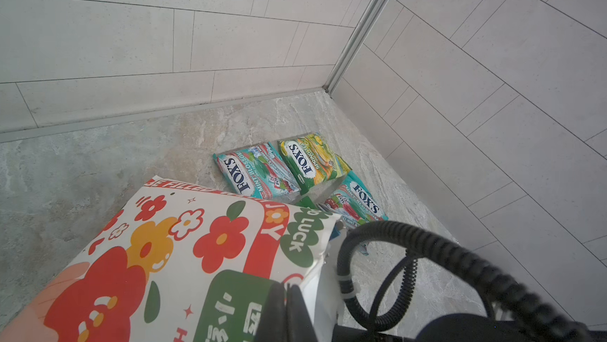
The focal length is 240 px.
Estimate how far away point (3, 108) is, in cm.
37.9
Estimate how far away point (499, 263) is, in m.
0.639
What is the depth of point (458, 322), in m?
0.121
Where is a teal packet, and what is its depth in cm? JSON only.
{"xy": [253, 168], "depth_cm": 51.5}
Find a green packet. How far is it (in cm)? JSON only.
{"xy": [316, 165], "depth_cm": 58.9}
